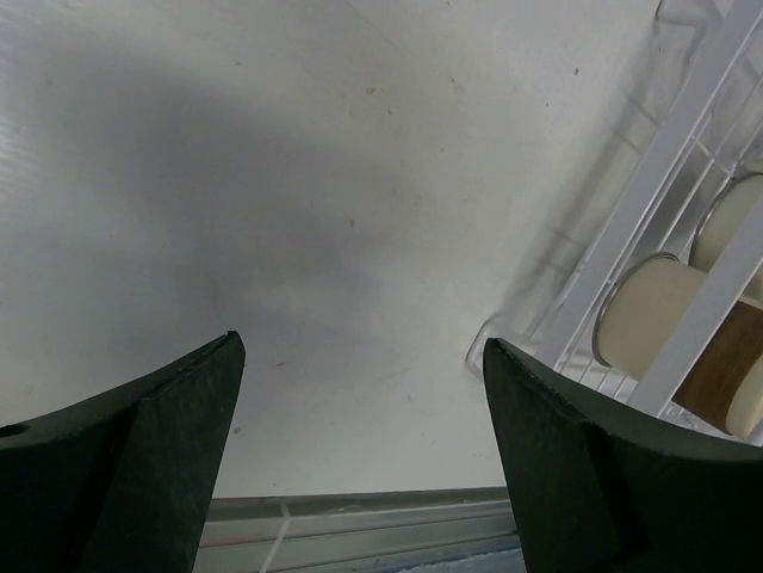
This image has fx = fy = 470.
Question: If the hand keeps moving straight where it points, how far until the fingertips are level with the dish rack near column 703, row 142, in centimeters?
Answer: ~15.4 centimeters

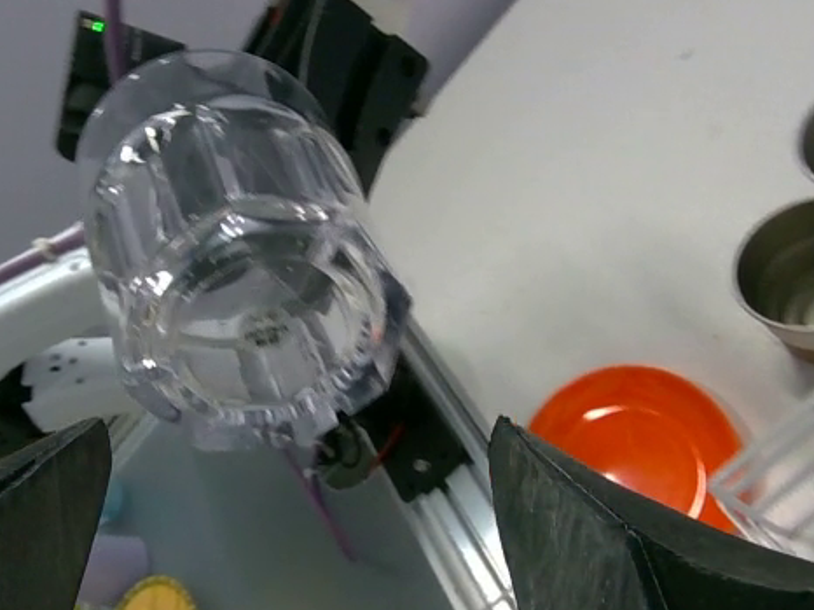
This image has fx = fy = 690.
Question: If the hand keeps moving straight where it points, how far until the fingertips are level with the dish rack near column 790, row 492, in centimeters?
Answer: ~11.1 centimeters

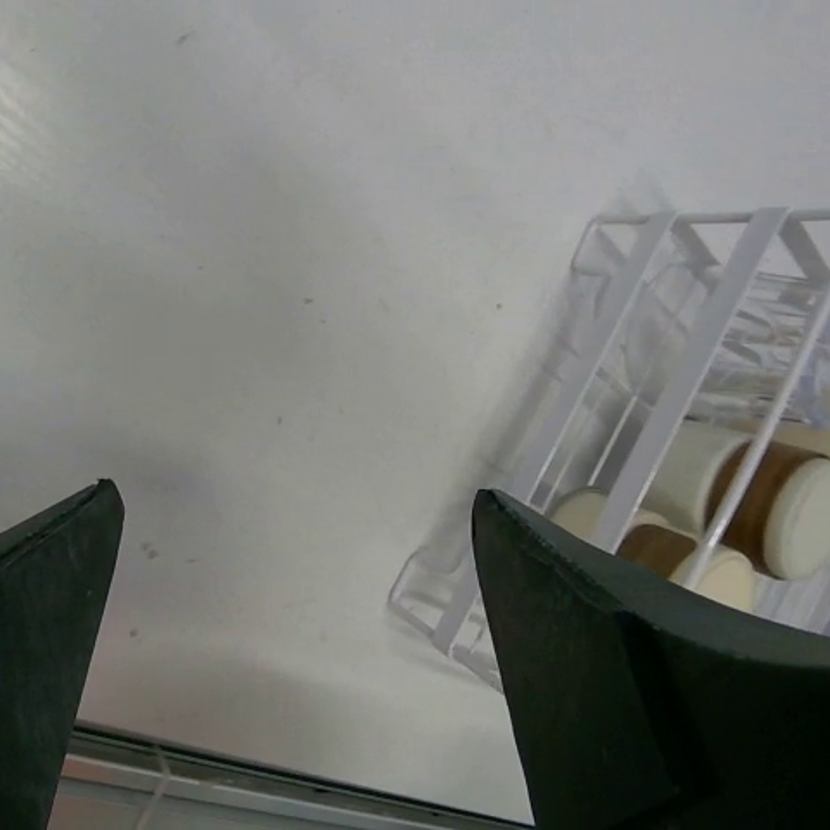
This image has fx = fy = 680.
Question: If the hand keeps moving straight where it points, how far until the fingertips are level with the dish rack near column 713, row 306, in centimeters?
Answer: ~15.4 centimeters

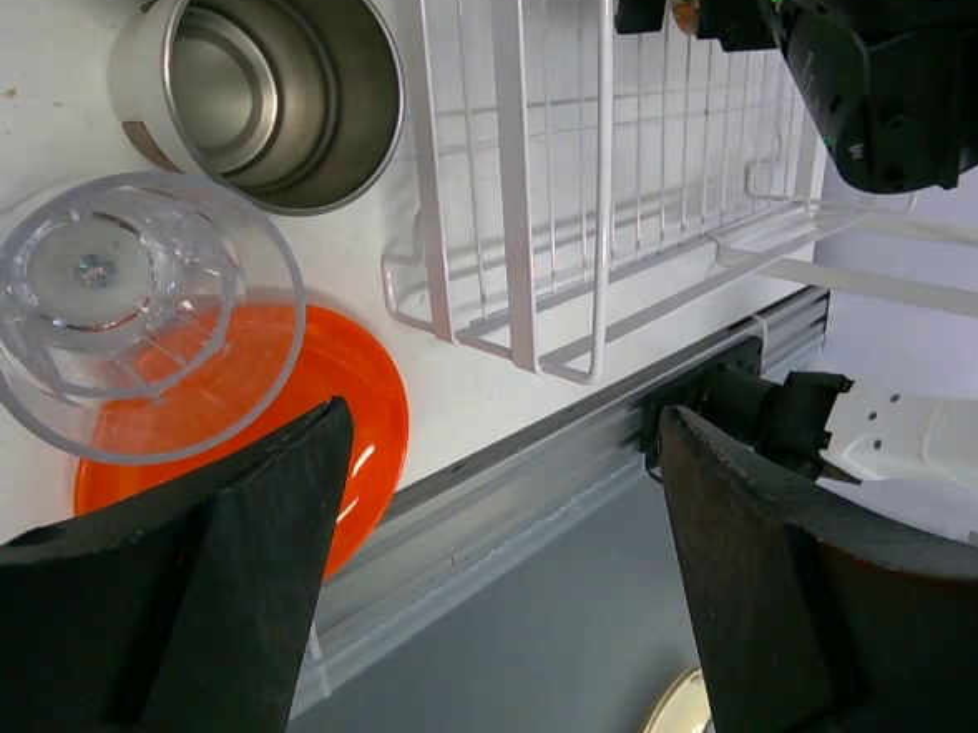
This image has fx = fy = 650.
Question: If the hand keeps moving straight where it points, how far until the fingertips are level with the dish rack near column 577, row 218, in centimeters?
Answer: ~25.6 centimeters

